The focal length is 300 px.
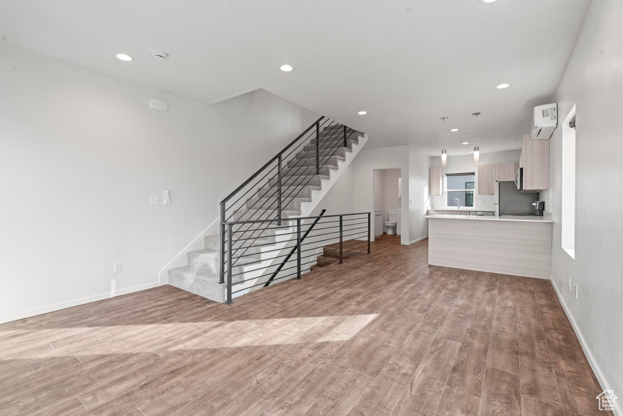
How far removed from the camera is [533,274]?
4445mm

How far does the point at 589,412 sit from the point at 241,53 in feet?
12.1

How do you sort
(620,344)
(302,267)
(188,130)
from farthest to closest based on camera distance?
(302,267) → (188,130) → (620,344)

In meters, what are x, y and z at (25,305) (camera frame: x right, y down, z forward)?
(-2.83, 0.96, 2.94)

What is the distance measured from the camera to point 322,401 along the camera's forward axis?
1721 mm

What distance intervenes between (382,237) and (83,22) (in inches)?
318

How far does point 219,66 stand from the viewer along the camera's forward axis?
321cm

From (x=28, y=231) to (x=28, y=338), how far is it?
106 centimetres

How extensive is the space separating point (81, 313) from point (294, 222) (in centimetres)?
291

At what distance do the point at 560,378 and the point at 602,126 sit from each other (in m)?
1.66

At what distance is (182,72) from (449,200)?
346 inches

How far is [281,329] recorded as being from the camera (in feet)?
8.74

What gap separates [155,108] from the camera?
3.89 metres

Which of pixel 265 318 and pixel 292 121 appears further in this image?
pixel 292 121

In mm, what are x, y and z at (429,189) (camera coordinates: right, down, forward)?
(3769, -584, 9516)

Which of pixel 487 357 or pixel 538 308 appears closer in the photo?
pixel 487 357

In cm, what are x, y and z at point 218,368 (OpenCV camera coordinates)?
(-65, 111, 206)

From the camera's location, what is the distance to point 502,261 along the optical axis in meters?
4.68

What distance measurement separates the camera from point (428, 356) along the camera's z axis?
2211 millimetres

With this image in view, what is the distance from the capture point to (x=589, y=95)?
228 centimetres

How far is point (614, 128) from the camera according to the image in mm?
1732

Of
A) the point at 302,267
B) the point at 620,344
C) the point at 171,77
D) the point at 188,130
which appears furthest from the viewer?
the point at 302,267

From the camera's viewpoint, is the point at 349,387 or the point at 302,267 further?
the point at 302,267
